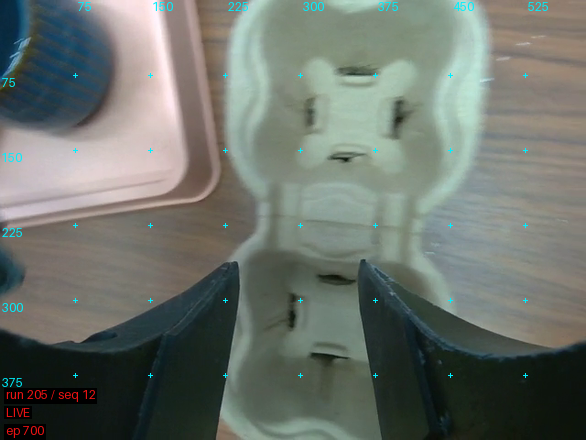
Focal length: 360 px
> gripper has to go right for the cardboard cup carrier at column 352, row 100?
yes
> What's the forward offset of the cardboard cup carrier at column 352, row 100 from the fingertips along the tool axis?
3.5 inches
